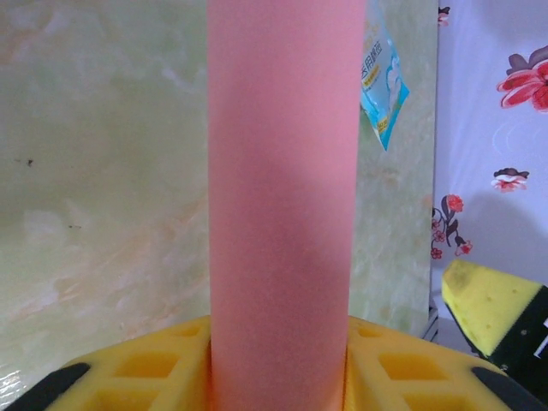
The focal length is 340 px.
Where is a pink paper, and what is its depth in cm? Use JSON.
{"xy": [284, 57], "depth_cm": 5.8}
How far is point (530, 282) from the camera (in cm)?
21.2
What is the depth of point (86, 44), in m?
0.133
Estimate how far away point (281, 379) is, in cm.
6.7
